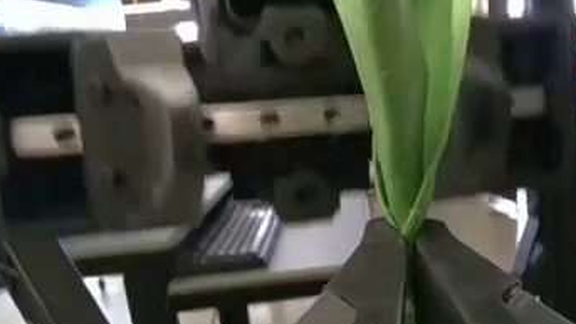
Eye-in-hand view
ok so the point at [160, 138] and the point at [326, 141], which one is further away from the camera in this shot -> point at [326, 141]
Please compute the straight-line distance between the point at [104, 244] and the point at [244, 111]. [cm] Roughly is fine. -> 84
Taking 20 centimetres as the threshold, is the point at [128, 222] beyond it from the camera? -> No
